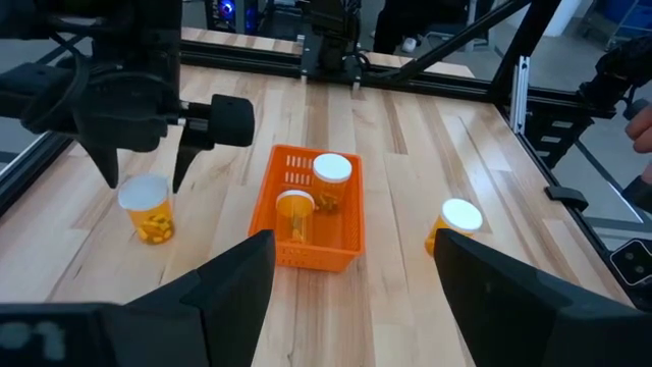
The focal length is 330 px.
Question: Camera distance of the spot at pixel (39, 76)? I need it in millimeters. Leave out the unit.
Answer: 245

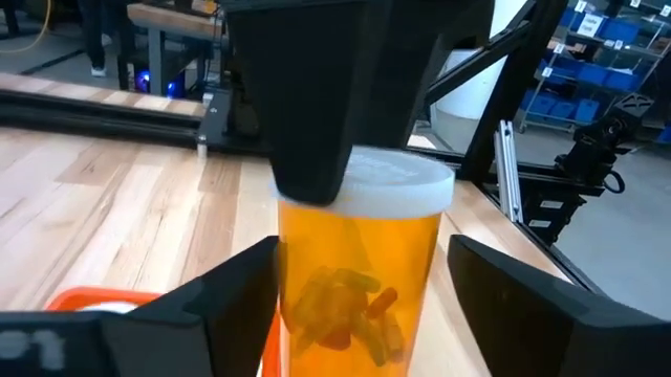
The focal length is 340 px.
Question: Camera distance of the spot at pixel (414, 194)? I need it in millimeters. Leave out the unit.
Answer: 74

